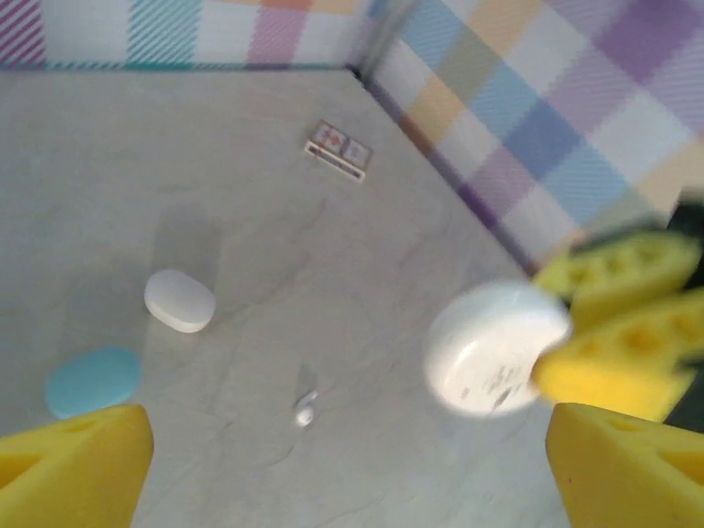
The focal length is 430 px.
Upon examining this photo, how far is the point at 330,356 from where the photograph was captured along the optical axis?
0.417m

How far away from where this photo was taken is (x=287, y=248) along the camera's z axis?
0.472m

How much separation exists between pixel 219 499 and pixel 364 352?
18.7cm

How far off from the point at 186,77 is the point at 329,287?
347mm

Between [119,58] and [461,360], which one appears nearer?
[461,360]

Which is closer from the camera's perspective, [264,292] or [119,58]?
[264,292]

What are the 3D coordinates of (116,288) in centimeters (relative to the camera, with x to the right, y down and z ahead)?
(-19.5, 2.0, 36.4)

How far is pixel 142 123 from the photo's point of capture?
19.05 inches

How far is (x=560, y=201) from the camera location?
651 mm

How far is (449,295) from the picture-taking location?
542 millimetres

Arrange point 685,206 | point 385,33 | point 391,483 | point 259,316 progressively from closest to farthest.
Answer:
point 685,206 < point 391,483 < point 259,316 < point 385,33

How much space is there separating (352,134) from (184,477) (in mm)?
511

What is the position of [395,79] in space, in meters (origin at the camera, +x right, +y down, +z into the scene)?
(0.092, -0.344, 0.798)

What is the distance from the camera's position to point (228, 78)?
602mm

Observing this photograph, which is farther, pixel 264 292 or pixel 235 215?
pixel 235 215

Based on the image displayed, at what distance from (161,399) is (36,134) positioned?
0.294 metres

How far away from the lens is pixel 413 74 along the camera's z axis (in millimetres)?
768

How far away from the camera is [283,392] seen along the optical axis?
14.79 inches

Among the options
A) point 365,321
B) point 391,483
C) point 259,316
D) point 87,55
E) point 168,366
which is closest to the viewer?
point 168,366

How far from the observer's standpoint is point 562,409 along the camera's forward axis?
0.085m

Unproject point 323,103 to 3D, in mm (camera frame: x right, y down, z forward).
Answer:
(-34, -252, 672)

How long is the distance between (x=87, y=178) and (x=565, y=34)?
2.036 ft

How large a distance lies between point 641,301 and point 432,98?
685mm
